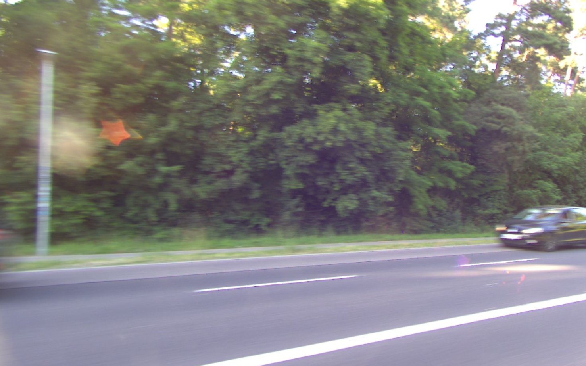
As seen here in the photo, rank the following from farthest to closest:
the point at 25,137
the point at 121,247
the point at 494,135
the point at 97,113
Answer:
1. the point at 494,135
2. the point at 97,113
3. the point at 25,137
4. the point at 121,247

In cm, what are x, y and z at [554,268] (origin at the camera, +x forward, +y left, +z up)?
(866, -618, -194)

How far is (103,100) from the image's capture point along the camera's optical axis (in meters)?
15.6

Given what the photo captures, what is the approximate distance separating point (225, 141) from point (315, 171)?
4001 millimetres

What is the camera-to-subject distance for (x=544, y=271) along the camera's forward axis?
8134 millimetres

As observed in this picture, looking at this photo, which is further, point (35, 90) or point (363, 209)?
point (363, 209)

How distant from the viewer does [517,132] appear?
20712 millimetres

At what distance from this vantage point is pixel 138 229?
14.8 metres

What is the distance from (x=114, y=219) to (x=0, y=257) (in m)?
9.41

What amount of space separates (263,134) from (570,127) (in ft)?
79.6

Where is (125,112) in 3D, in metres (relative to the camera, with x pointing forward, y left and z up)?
(18.43, 7.44, 3.03)

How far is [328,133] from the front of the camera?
1448 centimetres

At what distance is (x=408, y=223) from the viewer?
19.7 metres

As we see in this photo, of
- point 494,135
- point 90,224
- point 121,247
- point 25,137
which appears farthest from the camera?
point 494,135

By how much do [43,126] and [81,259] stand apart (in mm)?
9104

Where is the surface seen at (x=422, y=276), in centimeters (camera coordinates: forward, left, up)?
(760, -261, -181)

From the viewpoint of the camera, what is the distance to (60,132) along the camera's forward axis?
13354mm

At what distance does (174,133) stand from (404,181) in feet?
35.9

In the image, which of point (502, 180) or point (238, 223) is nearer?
point (238, 223)

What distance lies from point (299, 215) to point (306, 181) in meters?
2.45

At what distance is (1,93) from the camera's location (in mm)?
14536

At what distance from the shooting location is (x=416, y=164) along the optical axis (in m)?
21.2

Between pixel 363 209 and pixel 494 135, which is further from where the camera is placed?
pixel 494 135
